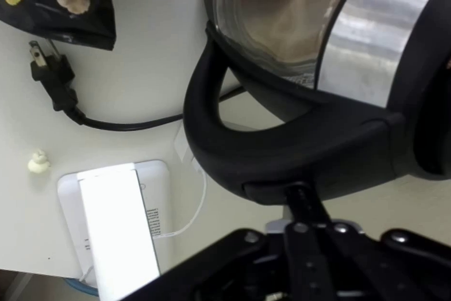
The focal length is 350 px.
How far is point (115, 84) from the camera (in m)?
0.30
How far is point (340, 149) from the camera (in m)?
0.16
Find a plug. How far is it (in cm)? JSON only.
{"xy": [52, 70], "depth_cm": 26.4}
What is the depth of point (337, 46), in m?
0.16
